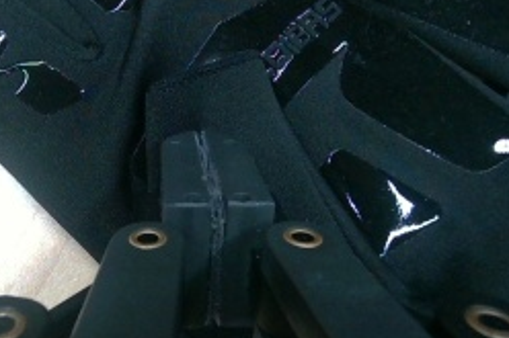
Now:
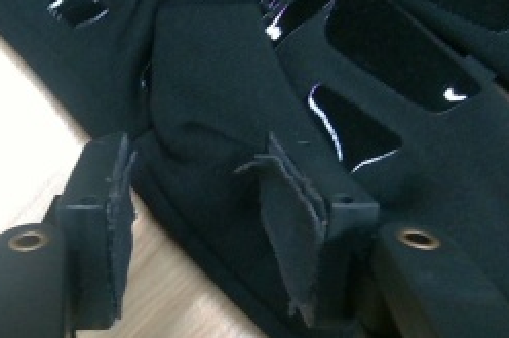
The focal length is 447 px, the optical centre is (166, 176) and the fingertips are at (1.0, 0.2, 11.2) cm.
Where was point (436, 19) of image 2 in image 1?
[468, 54]
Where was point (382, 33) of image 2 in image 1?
[407, 78]
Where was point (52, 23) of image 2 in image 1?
[22, 112]
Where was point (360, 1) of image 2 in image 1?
[377, 41]
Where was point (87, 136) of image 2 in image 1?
[72, 240]
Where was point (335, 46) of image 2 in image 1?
[353, 99]
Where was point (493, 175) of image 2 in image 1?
out of view
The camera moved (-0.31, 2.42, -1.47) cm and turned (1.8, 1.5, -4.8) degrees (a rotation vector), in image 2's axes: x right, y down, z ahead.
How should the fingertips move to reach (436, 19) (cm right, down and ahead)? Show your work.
Same point in image 1: (468, 54)
Lens distortion: small
With the camera's turn undone = (468, 54) rotated by (-1.8, -1.5, 4.8) degrees = (457, 95)
Shift in y = 95 - 19 = 76 px
Pixels from centre = 95 - 176 = -81 px
Depth = (focal length * move down - pixels from centre * move ahead) / shift = (447 * 2.42 - (-81) * (-1.47)) / 76 = (1081.74 - 119.07) / 76 = 962.67 / 76 = 12.7 cm
Right of the camera = (x - centre x) * depth / focal length = (436 - 166) * 12.7 / 447 = 7.7 cm
Down from the camera = (y - centre y) * depth / focal length = (19 - 176) * 12.7 / 447 = -4.5 cm
Offset = (right, down, depth) - fingertips = (7.7, -4.5, 12.7) - (1.0, 0.2, 11.2) = (6.7, -4.7, 1.5) cm
Would closing now pinch that exact spot? no
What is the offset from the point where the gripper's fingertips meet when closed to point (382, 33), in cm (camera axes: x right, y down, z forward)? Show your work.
Same point in image 1: (407, 78)
Lens distortion: small
With the camera's turn undone = (407, 78) rotated by (-1.8, -1.5, 4.8) degrees = (397, 113)
Shift in y = 113 - 33 = 80 px
Pixels from centre = 113 - 176 = -63 px
Depth = (focal length * move down - pixels from centre * move ahead) / shift = (447 * 2.42 - (-63) * (-1.47)) / 80 = (1081.74 - 92.61) / 80 = 989.13 / 80 = 12.4 cm
Right of the camera = (x - centre x) * depth / focal length = (382 - 166) * 12.4 / 447 = 6.0 cm
Down from the camera = (y - centre y) * depth / focal length = (33 - 176) * 12.4 / 447 = -4.0 cm
Offset = (right, down, depth) - fingertips = (6.0, -4.0, 12.4) - (1.0, 0.2, 11.2) = (5.0, -4.2, 1.2) cm
Would closing now pinch that exact spot? no
